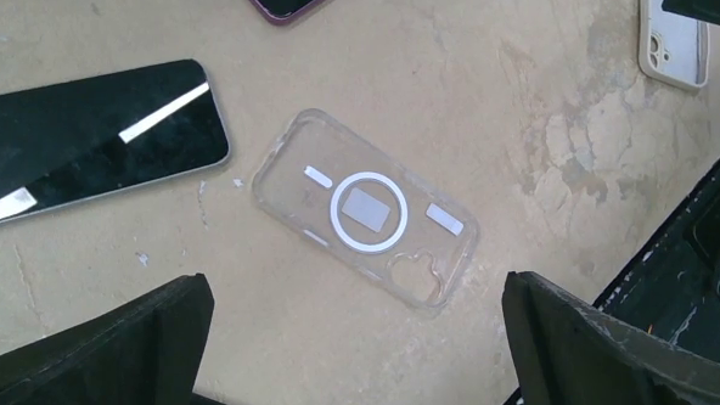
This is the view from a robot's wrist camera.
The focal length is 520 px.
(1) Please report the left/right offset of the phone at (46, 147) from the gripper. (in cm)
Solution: From here, 18.2 cm to the left.
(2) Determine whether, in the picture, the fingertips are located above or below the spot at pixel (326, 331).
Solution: In the picture, the fingertips are above the spot at pixel (326, 331).
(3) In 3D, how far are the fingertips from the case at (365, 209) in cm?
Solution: It's 20.6 cm.
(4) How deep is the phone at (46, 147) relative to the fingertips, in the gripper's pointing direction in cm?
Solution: About 13.4 cm.
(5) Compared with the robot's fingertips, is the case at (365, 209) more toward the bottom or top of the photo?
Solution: The case at (365, 209) is closer to the top edge than the robot's fingertips.
